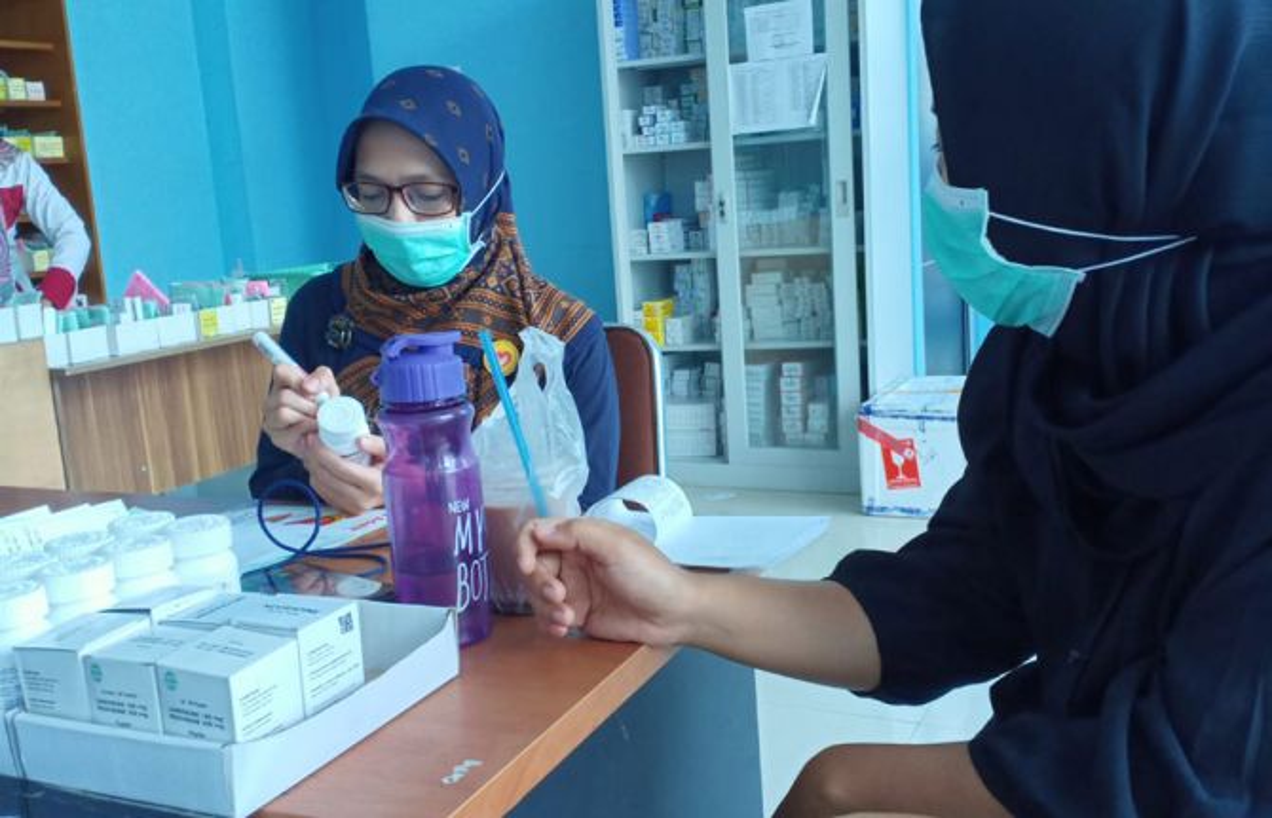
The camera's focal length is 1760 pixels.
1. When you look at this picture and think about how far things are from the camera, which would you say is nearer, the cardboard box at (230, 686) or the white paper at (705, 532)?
the cardboard box
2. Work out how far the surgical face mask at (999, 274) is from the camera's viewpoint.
113.1 centimeters
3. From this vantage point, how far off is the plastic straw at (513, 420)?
112.5 centimeters
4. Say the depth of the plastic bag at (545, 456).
115.4 centimeters
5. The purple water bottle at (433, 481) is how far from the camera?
107.8 centimeters
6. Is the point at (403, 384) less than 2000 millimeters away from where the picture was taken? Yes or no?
yes
